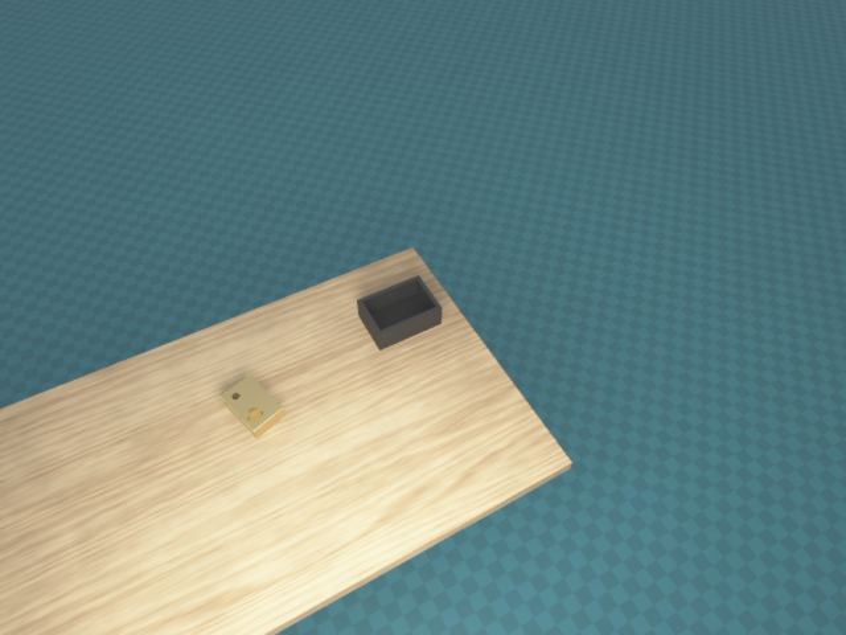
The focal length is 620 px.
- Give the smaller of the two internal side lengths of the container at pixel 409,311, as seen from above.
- 69 mm
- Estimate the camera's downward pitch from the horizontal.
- 53 degrees
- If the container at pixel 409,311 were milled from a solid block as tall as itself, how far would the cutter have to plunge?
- 37 mm
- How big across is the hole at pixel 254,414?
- 25 mm
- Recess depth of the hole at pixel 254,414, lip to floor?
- 18 mm
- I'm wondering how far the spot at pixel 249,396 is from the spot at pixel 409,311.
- 304 mm
